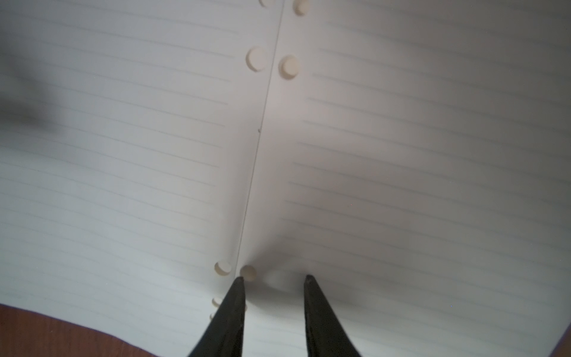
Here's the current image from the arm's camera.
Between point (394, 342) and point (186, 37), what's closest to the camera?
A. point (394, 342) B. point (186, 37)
B
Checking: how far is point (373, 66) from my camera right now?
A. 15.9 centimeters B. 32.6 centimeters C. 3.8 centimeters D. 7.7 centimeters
D
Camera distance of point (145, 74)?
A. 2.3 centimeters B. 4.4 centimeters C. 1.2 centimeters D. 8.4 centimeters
D
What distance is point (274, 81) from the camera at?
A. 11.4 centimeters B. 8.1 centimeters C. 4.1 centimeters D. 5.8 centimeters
B
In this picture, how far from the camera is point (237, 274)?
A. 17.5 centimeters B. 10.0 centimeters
B
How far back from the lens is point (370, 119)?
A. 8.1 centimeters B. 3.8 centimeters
A
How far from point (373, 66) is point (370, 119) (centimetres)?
1.8 centimeters.
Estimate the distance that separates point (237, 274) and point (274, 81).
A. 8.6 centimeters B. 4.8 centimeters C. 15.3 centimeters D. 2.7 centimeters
A
